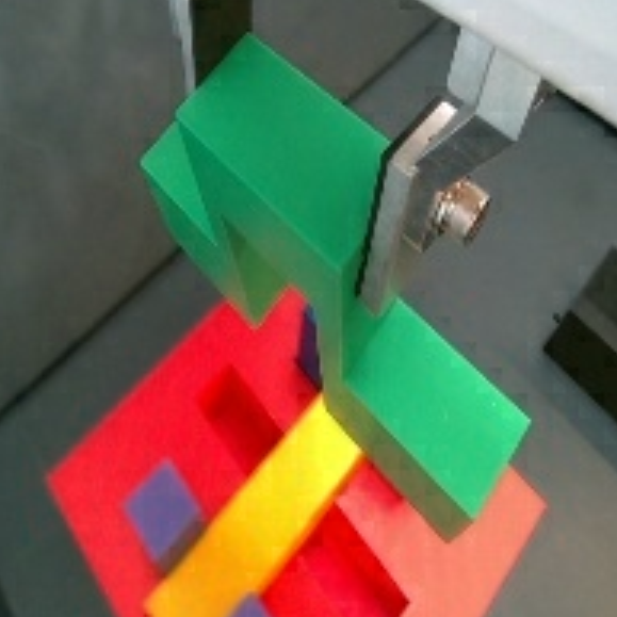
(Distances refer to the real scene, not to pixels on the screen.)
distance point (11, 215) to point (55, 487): 0.17 m.
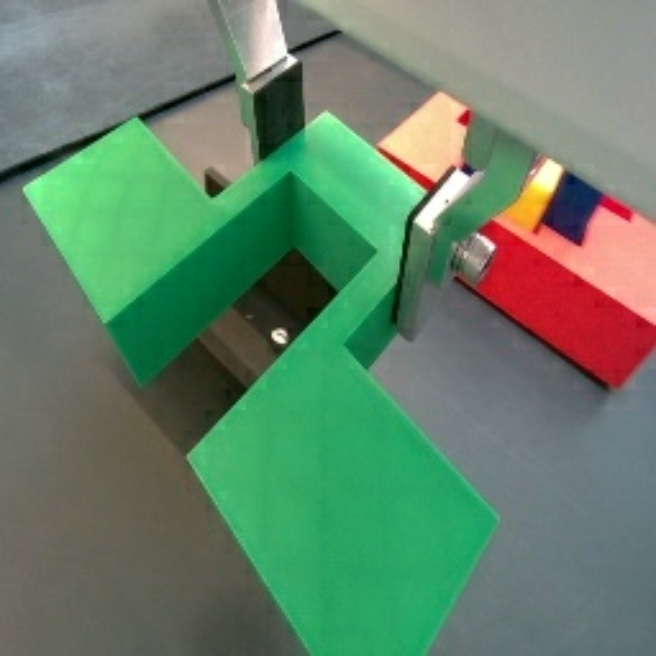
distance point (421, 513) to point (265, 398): 0.05 m.
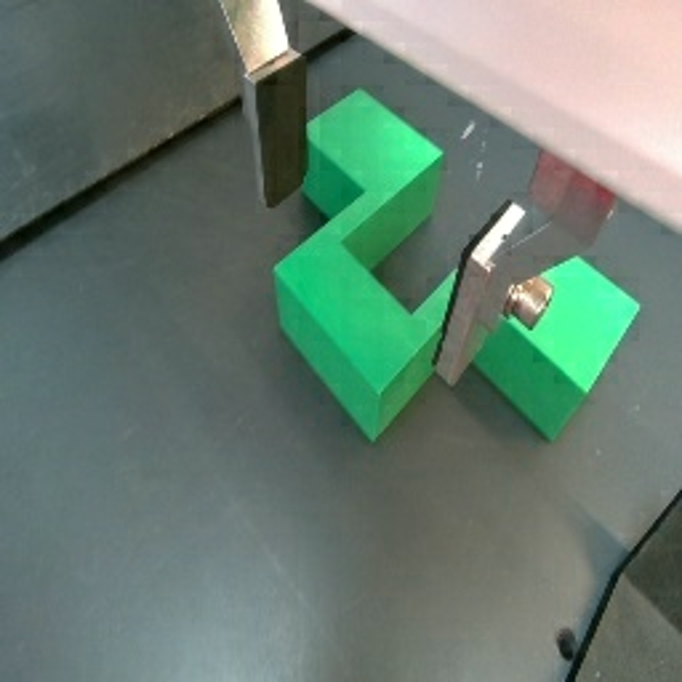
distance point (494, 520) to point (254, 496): 0.09 m.
